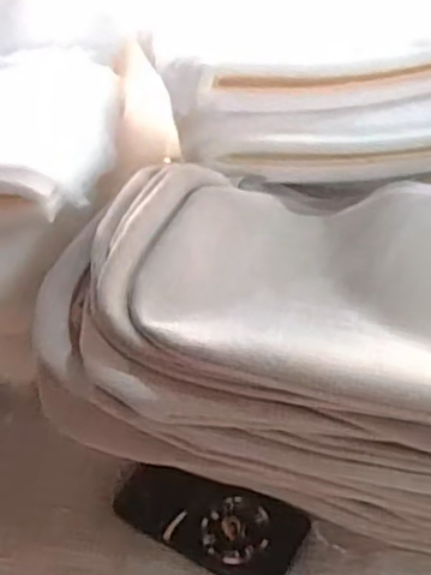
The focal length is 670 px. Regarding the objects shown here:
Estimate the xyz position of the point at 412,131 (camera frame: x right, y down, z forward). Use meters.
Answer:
(0.199, -0.157, 0.680)

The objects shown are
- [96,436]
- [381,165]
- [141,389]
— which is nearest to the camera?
[141,389]

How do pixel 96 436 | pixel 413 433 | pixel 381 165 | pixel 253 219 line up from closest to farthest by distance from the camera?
pixel 413 433 → pixel 96 436 → pixel 253 219 → pixel 381 165

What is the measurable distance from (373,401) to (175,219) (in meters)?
0.221

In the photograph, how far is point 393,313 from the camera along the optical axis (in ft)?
1.747

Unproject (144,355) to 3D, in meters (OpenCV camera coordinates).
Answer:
(-0.051, 0.050, 0.486)

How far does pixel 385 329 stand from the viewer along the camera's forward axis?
0.508 m

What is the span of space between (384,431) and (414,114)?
0.358 metres

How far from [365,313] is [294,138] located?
195mm

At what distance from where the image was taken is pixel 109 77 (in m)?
0.699

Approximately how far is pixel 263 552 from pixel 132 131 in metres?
0.461

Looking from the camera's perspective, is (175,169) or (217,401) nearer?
(217,401)

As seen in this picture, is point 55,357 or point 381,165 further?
point 381,165

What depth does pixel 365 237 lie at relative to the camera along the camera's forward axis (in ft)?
1.971

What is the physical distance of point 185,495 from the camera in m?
0.588

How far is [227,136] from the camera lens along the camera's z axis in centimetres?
62.3

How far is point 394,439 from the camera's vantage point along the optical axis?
1.481ft

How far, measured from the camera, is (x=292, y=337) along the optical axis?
0.477 metres

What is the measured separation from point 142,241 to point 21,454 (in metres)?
0.267

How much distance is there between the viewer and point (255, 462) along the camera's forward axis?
499 mm

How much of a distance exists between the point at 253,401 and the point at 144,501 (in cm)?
19.2

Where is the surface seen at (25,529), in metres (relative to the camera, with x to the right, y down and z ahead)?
(-0.170, 0.217, 0.602)

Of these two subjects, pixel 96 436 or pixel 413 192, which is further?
pixel 413 192
